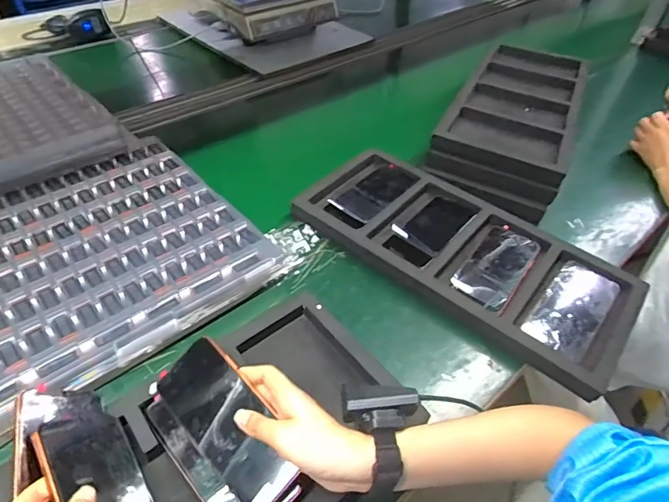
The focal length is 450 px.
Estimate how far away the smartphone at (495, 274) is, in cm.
65.0
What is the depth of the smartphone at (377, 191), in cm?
75.5
